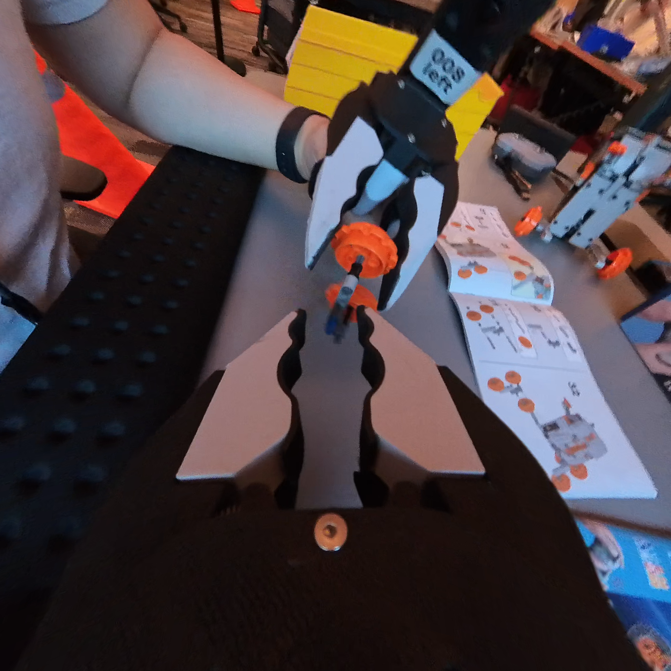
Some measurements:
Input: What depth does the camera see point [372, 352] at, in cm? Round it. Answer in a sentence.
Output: From the viewpoint of this photo, point [372, 352] is 10 centimeters away.
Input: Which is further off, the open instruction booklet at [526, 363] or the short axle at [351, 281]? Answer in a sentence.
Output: Of the open instruction booklet at [526, 363] and the short axle at [351, 281], the one with the larger depth is the open instruction booklet.
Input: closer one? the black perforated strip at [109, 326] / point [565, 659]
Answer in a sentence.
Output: Depth-wise, of the black perforated strip at [109, 326] and point [565, 659], the nearer is point [565, 659].
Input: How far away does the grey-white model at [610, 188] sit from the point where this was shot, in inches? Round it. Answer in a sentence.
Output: The estimated depth of the grey-white model at [610, 188] from the camera is 13 inches.
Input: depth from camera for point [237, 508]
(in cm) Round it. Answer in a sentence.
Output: The estimated depth of point [237, 508] from the camera is 7 centimeters.
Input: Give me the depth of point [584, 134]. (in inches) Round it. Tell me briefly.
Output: Along the camera's viewing axis, point [584, 134] is 92 inches out.
